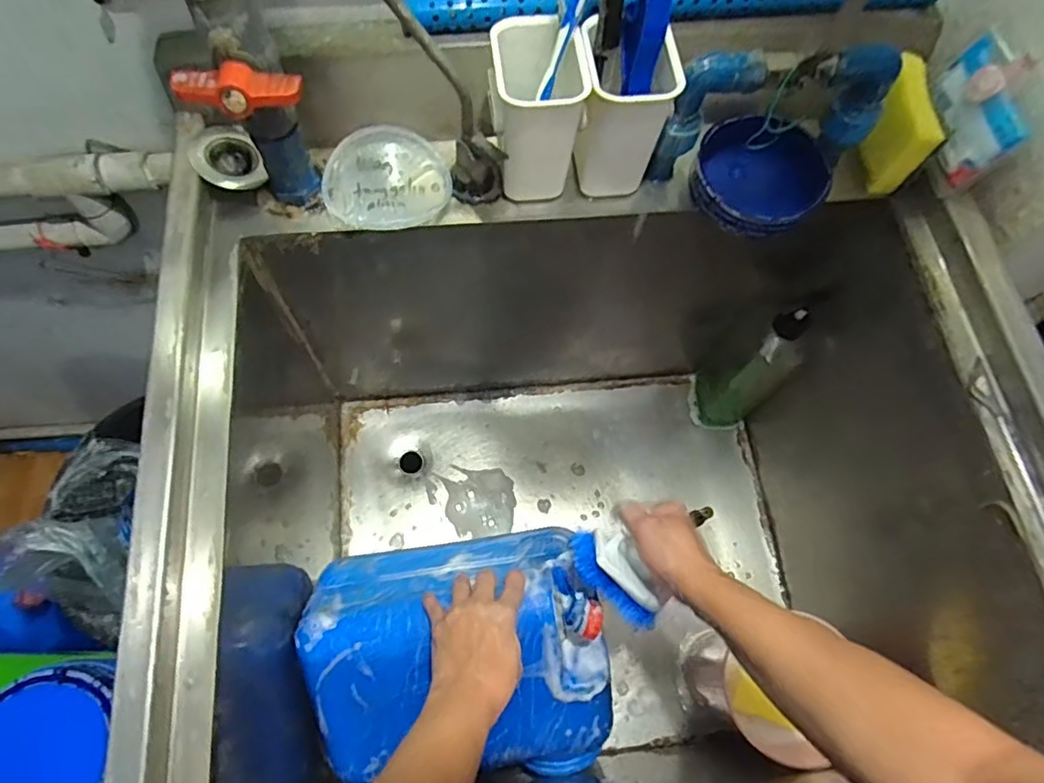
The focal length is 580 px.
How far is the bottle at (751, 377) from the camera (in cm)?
76.4
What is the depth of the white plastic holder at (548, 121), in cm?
48.7
